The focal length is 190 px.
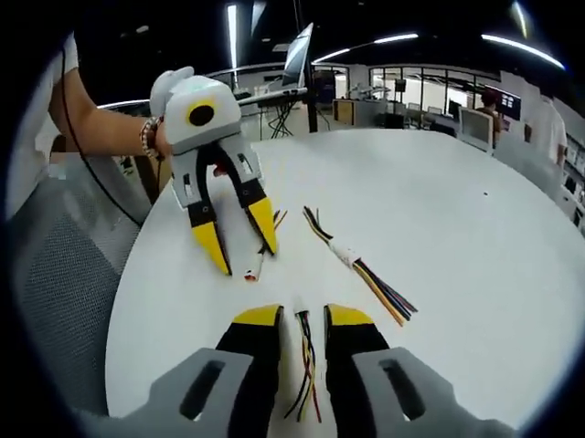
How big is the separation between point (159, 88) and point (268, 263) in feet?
0.635

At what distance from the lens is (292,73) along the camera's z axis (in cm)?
54.3

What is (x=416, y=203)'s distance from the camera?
230 millimetres

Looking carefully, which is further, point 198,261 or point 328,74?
point 328,74

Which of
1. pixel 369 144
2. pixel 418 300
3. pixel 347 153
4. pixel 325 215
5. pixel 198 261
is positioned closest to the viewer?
pixel 418 300

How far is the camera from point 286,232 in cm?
20.3

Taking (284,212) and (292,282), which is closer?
(292,282)

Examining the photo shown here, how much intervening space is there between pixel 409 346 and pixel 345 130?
26.36 inches

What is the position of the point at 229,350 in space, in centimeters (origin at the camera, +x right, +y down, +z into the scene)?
(-2.9, 5.3, 6.5)

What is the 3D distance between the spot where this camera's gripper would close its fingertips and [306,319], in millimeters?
14

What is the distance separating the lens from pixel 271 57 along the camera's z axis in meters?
3.907

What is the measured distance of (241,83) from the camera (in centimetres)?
440.5

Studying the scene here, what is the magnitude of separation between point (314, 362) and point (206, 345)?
0.255ft

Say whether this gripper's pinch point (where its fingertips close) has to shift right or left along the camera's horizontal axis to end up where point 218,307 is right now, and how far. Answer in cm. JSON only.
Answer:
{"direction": "left", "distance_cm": 7.5}

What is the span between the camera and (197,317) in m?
0.127

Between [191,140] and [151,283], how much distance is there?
15.0 centimetres

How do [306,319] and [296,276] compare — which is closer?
[306,319]

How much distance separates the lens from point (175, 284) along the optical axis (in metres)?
0.153

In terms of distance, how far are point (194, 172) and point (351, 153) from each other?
338 mm

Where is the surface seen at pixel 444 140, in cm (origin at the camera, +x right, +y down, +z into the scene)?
(60.8, -34.5, 58.5)

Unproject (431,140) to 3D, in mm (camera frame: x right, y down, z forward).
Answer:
(513, -323, 569)

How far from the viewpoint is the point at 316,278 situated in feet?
0.503

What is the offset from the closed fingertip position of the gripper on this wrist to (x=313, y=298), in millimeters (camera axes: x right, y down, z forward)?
(-1, 2, 11)

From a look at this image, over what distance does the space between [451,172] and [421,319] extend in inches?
14.67

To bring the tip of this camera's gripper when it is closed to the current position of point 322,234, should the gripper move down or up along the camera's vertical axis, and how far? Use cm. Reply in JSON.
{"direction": "up", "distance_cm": 4.5}

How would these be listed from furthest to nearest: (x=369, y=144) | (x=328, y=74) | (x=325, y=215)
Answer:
(x=328, y=74) → (x=369, y=144) → (x=325, y=215)

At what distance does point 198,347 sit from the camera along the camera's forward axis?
0.106 m
